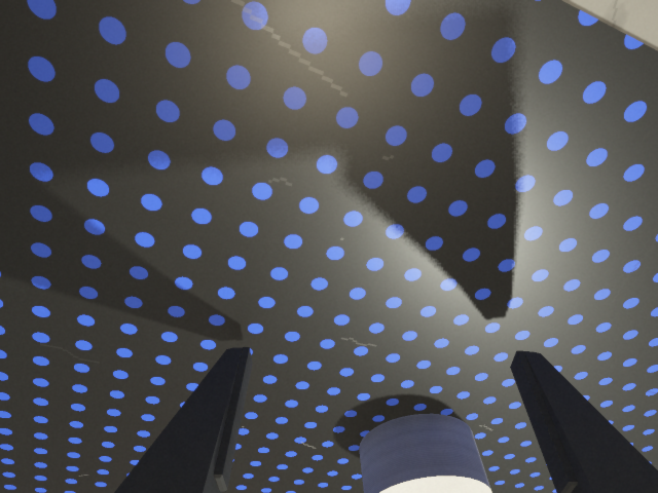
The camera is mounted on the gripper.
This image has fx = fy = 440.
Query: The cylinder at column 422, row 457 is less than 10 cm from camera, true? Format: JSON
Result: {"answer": false}
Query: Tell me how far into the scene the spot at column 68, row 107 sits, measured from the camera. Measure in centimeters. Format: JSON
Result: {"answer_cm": 8.4}
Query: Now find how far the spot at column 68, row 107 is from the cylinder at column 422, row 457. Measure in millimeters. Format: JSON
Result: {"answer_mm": 143}
